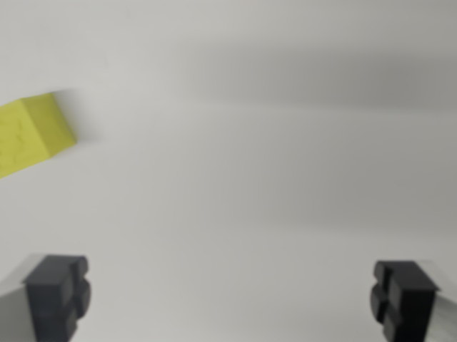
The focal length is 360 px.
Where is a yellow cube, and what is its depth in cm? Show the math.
Position in the image: (36, 132)
Opposite edges: (14, 101), (39, 162)
Span in the image = √((39 - 14)² + (162 - 101)²) = 66 px
Actual span ≈ 5.2 cm
Distance from the camera = focal length · actual span / span in the image = 360 · 5.2 / 66 = 28.4 cm
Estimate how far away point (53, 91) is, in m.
0.341
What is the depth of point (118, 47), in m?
0.327
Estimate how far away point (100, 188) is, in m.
0.366
